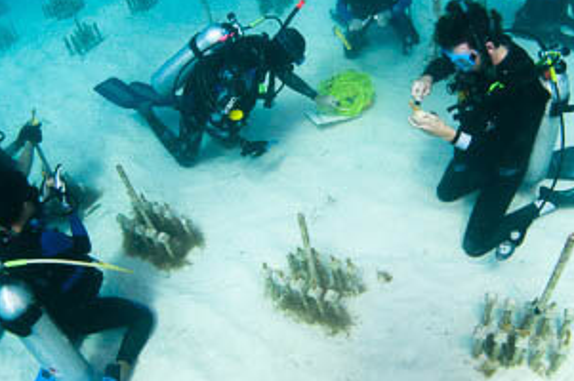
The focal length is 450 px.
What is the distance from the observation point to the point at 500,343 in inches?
143

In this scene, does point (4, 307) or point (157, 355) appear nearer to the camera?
point (4, 307)

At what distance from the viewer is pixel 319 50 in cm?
822

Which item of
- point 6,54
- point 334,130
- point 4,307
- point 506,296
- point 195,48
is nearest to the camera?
point 4,307

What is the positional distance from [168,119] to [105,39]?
426 centimetres

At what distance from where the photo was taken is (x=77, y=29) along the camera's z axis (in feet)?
33.7

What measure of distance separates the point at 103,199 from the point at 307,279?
340 centimetres

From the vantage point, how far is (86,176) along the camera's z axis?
6868 mm

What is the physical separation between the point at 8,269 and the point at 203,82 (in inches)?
104

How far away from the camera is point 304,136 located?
651 cm

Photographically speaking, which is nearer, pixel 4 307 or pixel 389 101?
pixel 4 307

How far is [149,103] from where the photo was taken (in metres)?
6.60

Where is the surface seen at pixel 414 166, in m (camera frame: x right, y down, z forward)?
(1.66, -0.34, 5.75)

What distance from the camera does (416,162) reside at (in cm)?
579

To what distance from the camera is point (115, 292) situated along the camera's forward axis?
5200 millimetres

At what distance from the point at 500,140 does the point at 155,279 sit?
3876mm

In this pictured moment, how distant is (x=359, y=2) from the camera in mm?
6406

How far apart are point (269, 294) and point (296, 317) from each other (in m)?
0.37

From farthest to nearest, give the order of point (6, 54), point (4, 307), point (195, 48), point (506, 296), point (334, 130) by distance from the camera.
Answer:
point (6, 54) → point (334, 130) → point (195, 48) → point (506, 296) → point (4, 307)

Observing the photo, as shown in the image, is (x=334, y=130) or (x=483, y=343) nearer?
(x=483, y=343)

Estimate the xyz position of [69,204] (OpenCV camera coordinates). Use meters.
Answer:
(-1.91, 0.09, 4.15)

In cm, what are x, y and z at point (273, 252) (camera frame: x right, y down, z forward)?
(-13, 65, 515)

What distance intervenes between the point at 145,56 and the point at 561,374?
8.75 m
